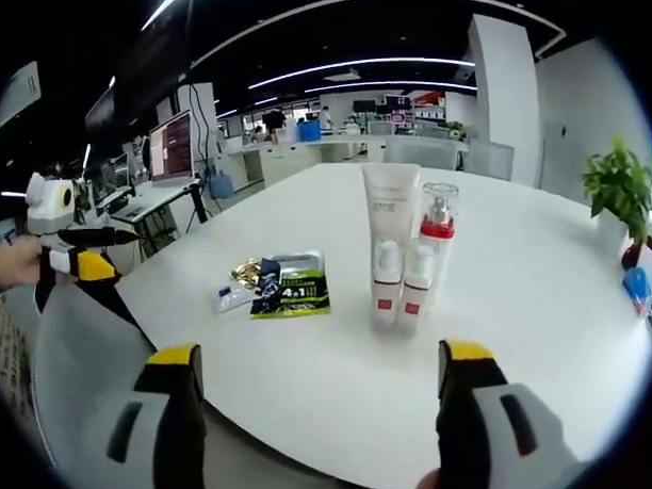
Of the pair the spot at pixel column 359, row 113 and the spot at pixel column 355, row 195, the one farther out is the spot at pixel column 359, row 113.
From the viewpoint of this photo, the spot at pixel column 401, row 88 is 4.533 meters away.
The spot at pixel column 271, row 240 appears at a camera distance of 0.492 meters.
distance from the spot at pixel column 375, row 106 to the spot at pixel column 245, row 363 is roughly 5.742 meters
